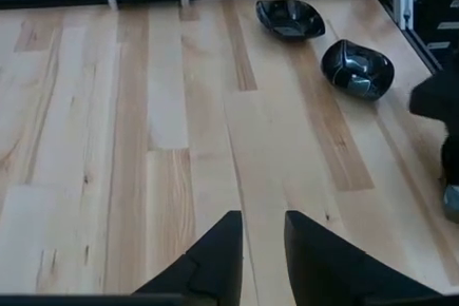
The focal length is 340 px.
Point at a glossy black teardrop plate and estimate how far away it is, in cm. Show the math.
Pixel: (291, 19)
Edges: (260, 20), (322, 20)
Span in the image = 322 - 260 = 62 px
Physical span ~ 8.4 cm
Distance = focal length * physical span / span in the image = 340 * 8.4 / 62 = 46.1 cm
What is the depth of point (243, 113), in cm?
38.9
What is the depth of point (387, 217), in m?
0.32
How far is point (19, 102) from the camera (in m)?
0.39
